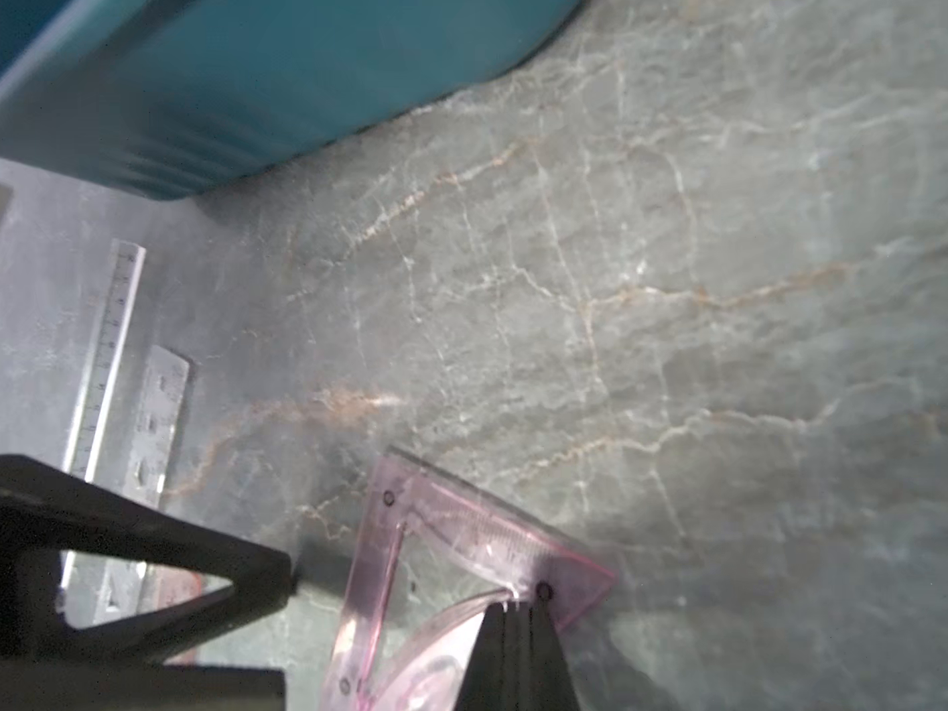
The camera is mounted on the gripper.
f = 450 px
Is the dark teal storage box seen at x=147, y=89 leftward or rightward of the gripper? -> left
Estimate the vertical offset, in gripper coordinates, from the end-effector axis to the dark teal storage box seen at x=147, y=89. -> up: 0.098 m
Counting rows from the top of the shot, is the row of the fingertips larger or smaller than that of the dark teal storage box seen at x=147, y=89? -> larger
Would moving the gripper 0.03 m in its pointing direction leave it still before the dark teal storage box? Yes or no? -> yes
